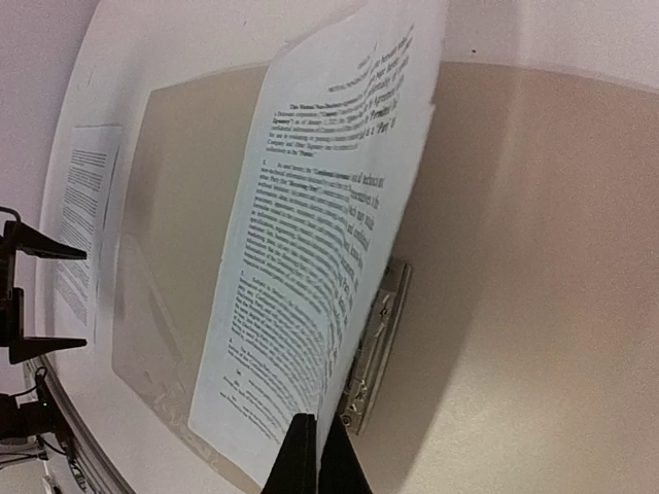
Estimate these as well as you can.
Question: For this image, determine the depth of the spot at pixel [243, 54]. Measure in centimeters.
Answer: 23.6 cm.

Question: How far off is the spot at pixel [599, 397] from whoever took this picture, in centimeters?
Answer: 11.3 cm.

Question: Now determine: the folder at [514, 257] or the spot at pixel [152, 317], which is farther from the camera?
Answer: The spot at pixel [152, 317].

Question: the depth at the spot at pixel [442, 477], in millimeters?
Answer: 150 mm.

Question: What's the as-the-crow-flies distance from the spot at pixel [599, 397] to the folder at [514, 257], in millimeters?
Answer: 78 mm.

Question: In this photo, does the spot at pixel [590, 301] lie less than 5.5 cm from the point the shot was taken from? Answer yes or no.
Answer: No.

